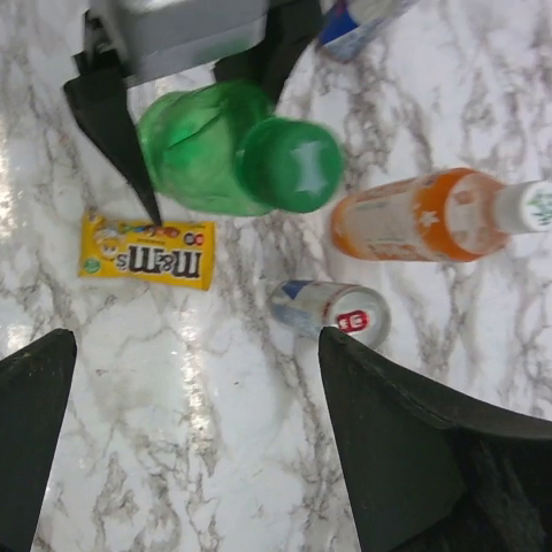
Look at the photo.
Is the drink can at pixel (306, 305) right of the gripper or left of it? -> Right for the drink can at pixel (306, 305).
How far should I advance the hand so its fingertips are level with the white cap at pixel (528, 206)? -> The white cap at pixel (528, 206): 11.0 centimeters.
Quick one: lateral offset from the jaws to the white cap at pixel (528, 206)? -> 18.4 centimeters to the right, roughly.
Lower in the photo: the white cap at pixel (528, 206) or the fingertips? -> In the photo, the fingertips appear lower than the white cap at pixel (528, 206).
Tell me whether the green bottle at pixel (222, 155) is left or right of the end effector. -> It's right for the green bottle at pixel (222, 155).
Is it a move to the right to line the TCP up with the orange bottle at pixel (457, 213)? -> Yep
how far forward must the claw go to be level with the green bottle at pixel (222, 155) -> Around 6.7 centimeters to go.
